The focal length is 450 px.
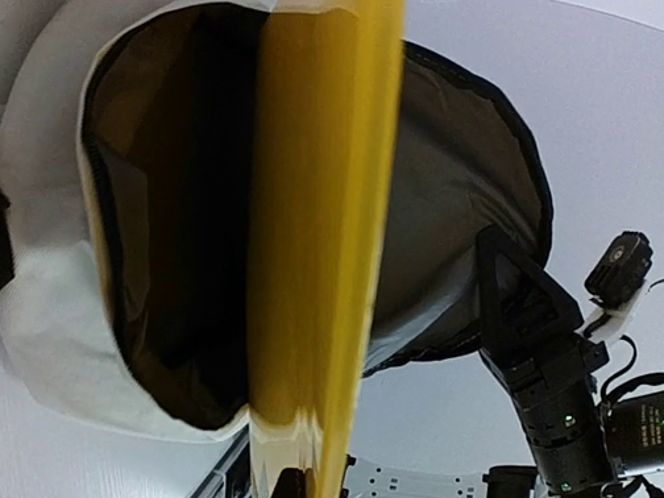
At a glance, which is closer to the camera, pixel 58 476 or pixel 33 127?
pixel 33 127

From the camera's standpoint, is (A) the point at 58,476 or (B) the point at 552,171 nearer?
(A) the point at 58,476

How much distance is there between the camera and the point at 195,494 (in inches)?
17.36

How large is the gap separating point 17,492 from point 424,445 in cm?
70.4

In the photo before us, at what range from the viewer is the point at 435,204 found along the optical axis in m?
0.286

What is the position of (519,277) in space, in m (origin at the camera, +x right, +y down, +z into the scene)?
(0.120, 0.018, 0.269)

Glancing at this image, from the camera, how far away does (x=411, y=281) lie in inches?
11.28

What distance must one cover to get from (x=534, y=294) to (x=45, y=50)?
0.292 m

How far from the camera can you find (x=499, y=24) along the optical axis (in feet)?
2.200

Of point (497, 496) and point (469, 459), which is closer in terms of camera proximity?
point (497, 496)

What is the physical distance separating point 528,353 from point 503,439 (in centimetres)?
58.0

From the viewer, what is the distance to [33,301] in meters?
0.150

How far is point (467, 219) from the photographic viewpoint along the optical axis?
0.922 ft

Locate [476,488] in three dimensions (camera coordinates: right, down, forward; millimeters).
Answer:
(196, 319, 524)

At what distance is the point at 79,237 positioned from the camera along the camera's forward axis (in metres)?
0.151

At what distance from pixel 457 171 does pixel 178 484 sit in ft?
1.293

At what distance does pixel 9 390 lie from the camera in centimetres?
17.7
